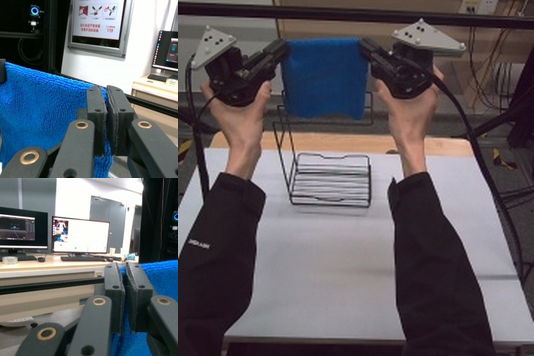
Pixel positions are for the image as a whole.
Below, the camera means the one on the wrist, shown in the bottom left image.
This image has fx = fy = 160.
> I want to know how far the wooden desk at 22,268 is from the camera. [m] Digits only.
1.220
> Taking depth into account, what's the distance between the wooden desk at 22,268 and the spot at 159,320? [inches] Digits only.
49.8
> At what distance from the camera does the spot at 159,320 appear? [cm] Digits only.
5.9
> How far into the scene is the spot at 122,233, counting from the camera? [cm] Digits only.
529.5
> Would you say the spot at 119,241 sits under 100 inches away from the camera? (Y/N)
N
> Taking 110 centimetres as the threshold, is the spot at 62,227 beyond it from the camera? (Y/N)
Y
